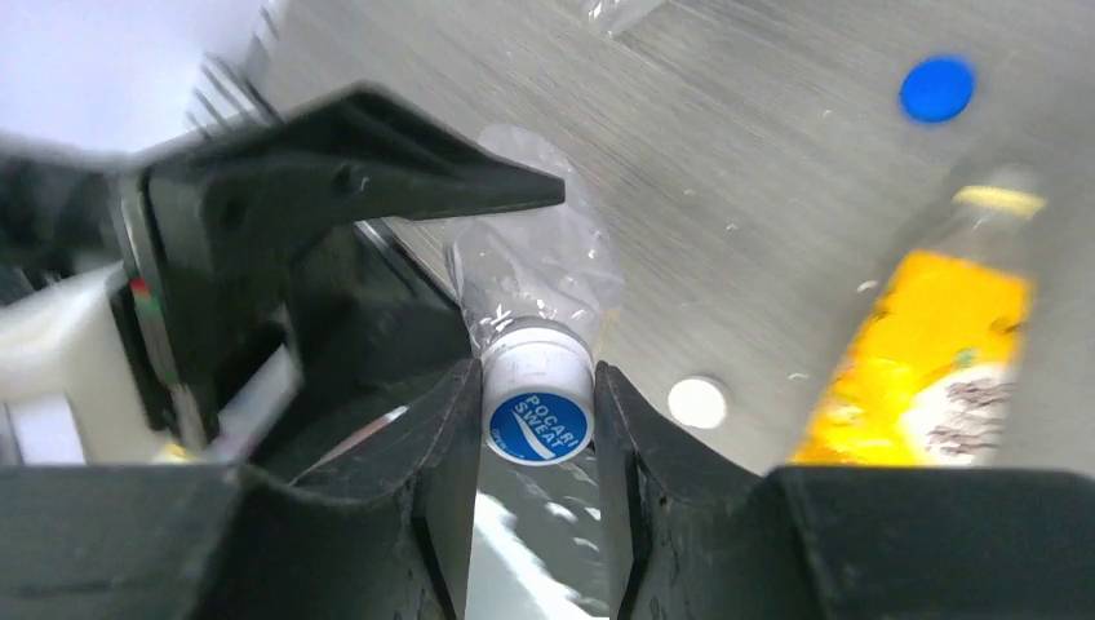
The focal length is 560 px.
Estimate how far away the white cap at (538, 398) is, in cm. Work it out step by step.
Physical size ~ 3.5 cm
Endpoints: (538, 327), (538, 465)
Size in the image = 465 - 327 = 138 px
Distance = focal length * physical size / size in the image = 560 * 3.5 / 138 = 14.2 cm
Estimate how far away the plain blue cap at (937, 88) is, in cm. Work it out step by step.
Physical size ~ 3.0 cm
Endpoints: (937, 57), (937, 122)
Size in the image = 122 - 57 = 65 px
Distance = focal length * physical size / size in the image = 560 * 3.0 / 65 = 25.8 cm
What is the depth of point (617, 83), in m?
0.365
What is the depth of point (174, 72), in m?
0.605
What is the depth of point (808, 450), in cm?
27.2
